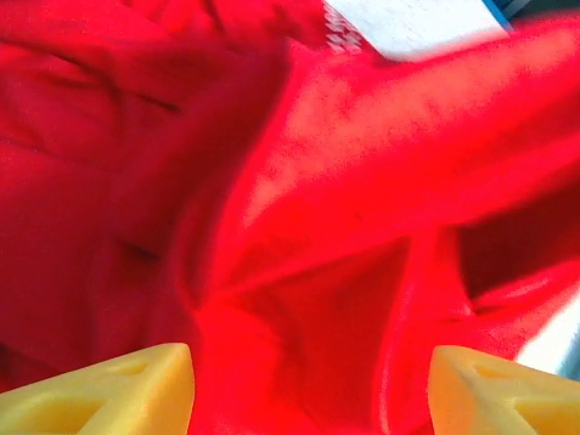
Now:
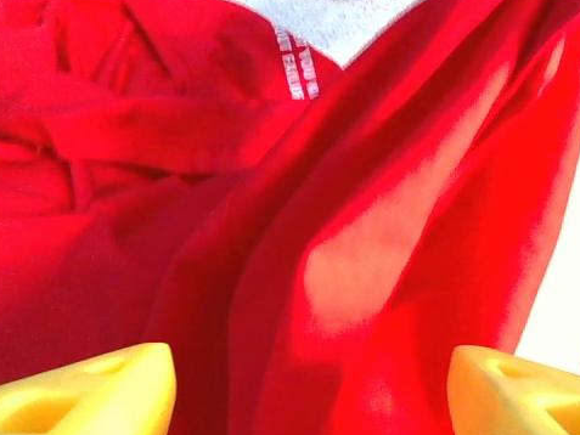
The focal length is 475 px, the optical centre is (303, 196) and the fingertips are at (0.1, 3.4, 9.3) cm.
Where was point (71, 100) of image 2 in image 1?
[133, 35]
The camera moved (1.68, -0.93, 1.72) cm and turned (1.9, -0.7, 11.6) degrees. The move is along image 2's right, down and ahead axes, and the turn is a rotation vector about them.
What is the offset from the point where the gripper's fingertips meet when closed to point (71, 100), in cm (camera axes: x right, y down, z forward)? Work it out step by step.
In image 1: (133, 35)
Lens distortion: small
With the camera's turn undone = (133, 35) rotated by (-1.9, 0.7, -11.6) degrees = (114, 89)
Disparity in x = 114 - 71 = 43 px
Pixels from centre = 114 - 303 = -189 px
Depth = (focal length × move right - pixels from centre × move ahead) / disparity = (475 × 1.68 - (-189) × 1.72) / 43 = (798 - (-325.08)) / 43 = 1123.08 / 43 = 26.1 cm
Right of the camera ≈ -12.9 cm
Down from the camera ≈ -5.3 cm
From the fingertips = (right, down, depth) - fingertips = (-12.9, -5.3, 26.1) - (0.1, 3.4, 9.3) = (-13.0, -8.7, 16.8) cm
Between the fingers? no
